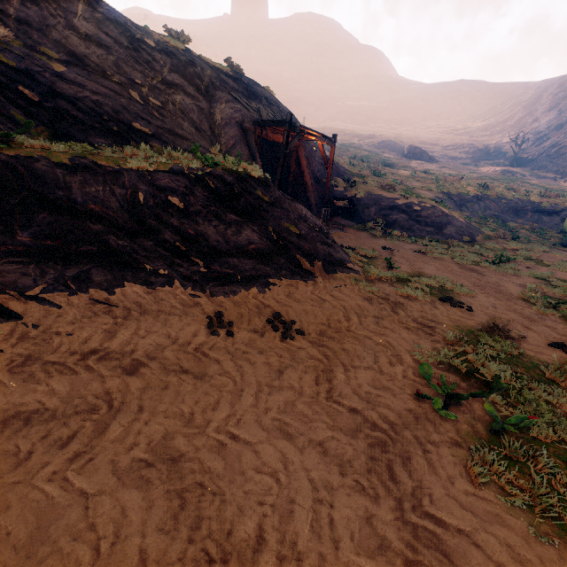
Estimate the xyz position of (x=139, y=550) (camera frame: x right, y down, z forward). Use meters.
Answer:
(-1.02, 1.90, 2.02)

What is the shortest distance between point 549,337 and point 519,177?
170 feet

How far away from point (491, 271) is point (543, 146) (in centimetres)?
6501

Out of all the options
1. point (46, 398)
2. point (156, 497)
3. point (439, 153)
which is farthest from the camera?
point (439, 153)

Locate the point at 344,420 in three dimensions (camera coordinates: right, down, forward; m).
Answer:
(0.72, 1.62, 3.37)

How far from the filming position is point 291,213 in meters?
8.41

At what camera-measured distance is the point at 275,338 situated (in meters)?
4.80

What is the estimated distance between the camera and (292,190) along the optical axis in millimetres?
18906

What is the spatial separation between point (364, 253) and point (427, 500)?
978 centimetres

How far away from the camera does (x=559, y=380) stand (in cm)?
460

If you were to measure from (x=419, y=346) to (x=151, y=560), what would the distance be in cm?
472

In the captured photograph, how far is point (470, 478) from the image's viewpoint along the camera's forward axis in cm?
286

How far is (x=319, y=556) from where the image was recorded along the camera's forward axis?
2102mm

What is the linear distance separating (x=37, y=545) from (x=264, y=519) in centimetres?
159

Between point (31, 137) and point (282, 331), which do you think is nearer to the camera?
point (282, 331)

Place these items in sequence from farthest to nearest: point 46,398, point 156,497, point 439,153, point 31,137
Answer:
point 439,153
point 31,137
point 46,398
point 156,497

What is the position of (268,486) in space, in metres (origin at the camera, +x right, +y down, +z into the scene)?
(-0.13, 1.81, 2.52)

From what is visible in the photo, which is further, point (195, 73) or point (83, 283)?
point (195, 73)

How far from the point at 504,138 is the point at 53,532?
298 feet

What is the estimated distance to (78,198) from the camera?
5.04 meters

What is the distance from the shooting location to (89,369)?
11.3ft

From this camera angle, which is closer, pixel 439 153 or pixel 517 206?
pixel 517 206

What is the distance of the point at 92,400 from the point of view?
3113 mm
